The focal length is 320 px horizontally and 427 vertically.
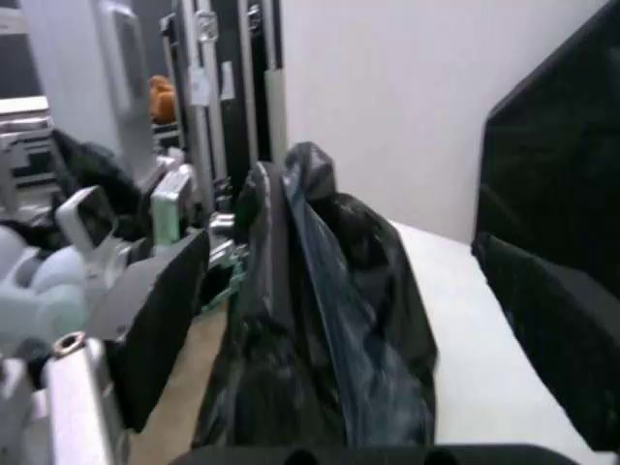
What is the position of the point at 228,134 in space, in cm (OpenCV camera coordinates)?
(-32.4, -31.3, 129.6)

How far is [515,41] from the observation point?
1.343 feet

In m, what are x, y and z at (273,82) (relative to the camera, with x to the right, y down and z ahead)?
(-0.128, -0.442, 1.215)

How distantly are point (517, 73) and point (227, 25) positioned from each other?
41.80 inches

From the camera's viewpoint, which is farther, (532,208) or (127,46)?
(127,46)

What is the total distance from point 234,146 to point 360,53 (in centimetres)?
80.1

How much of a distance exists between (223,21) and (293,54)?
0.508m

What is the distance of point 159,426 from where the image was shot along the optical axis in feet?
2.093

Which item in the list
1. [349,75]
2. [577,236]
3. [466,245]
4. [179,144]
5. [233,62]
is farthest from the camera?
[179,144]

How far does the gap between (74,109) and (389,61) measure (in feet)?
5.006

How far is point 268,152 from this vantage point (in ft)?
4.521

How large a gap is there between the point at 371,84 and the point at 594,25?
35.0 cm

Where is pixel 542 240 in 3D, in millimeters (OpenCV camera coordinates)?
(299, 5, 397)

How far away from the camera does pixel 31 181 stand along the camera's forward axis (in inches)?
77.19

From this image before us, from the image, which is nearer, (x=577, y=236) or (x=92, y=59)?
(x=577, y=236)

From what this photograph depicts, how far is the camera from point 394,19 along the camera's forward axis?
1.821 ft

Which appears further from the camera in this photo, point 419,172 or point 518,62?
point 419,172

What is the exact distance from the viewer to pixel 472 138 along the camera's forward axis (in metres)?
0.479

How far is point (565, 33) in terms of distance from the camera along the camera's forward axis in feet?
1.202

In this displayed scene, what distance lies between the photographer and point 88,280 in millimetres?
346

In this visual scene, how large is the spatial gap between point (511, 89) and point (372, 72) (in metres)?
0.266

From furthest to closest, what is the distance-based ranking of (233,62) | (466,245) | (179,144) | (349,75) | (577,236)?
(179,144)
(233,62)
(349,75)
(466,245)
(577,236)

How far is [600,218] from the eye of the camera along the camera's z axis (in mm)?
348
